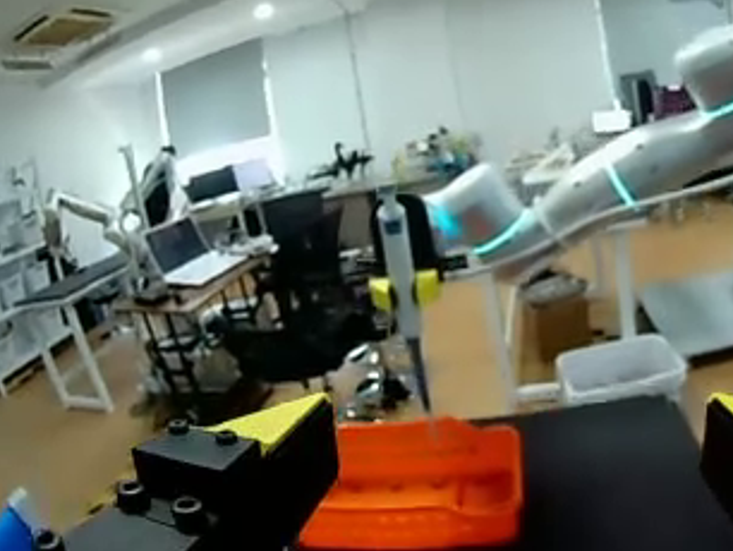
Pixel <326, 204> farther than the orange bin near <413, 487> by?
3.49 metres, approximately.
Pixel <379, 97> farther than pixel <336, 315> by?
3.10 metres, approximately.
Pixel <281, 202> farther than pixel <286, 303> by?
2.43 metres, approximately.
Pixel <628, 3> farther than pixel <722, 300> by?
2.13 metres, approximately.
